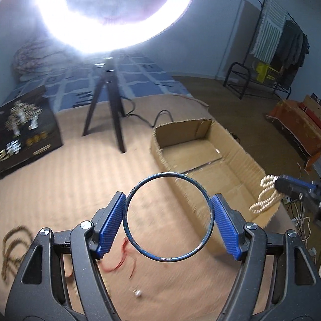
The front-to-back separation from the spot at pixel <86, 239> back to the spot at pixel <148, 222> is 18 cm.
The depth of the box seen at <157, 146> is 27 cm.
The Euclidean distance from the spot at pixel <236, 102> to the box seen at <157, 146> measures 154 cm.
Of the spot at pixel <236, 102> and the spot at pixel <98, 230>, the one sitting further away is the spot at pixel <236, 102>.
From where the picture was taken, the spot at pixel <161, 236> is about 23 cm away.
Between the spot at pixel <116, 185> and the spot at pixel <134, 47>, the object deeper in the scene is the spot at pixel <134, 47>.
